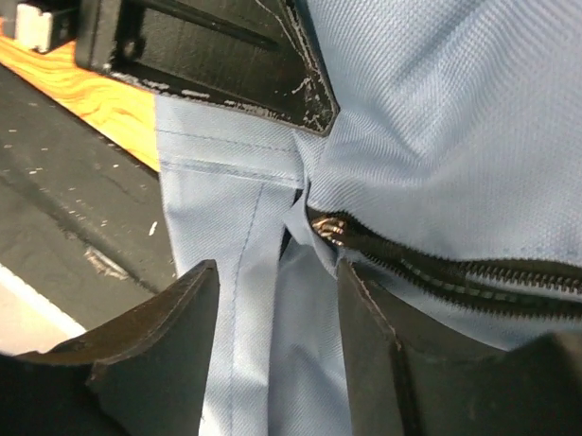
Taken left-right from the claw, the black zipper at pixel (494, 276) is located 7.9 centimetres right.
